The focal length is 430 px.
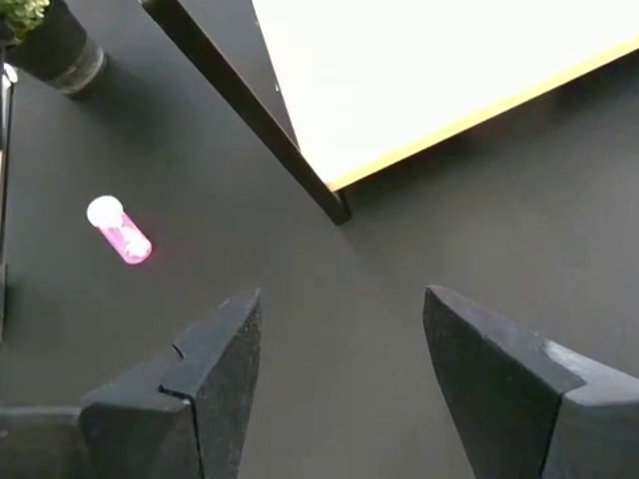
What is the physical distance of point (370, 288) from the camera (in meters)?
0.25

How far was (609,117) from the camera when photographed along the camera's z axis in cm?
23.6

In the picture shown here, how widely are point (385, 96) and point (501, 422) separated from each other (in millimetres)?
201

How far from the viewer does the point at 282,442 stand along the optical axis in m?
0.24

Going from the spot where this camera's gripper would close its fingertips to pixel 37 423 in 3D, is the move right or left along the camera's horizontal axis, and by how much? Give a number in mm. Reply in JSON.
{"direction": "left", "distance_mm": 31}

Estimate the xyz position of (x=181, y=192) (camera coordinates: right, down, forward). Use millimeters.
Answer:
(-110, -38, 343)

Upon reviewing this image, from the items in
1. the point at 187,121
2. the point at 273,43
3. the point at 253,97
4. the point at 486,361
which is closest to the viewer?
the point at 486,361

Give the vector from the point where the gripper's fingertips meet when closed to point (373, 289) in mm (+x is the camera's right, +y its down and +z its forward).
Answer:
(23, 10, 143)

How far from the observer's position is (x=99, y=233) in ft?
1.19

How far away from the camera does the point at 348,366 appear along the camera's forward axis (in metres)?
0.24

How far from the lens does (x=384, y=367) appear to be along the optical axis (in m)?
0.23

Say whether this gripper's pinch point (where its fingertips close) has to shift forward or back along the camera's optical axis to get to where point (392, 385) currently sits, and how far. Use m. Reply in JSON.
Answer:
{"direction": "forward", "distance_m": 0.119}

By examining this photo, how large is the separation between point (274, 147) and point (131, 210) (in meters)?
0.21

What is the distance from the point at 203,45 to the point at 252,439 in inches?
8.12

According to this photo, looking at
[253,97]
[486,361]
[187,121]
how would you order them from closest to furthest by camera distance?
[486,361], [253,97], [187,121]

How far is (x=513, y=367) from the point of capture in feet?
0.22

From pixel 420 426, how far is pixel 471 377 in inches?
5.97

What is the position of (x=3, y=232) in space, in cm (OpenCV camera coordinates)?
(-31.7, -0.7, 42.3)

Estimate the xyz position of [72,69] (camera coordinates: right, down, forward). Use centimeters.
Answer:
(-25.4, -17.5, 43.7)

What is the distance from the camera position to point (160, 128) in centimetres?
38.3

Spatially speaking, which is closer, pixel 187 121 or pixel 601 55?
pixel 601 55

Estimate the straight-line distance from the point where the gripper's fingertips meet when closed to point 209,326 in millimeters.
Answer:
39

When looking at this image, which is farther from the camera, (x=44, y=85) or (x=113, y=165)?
(x=44, y=85)

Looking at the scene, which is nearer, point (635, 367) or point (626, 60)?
point (635, 367)

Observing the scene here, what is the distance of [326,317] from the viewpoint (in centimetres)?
25.7

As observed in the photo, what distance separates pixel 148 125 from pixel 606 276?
0.37 m

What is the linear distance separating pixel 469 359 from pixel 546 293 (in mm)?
158
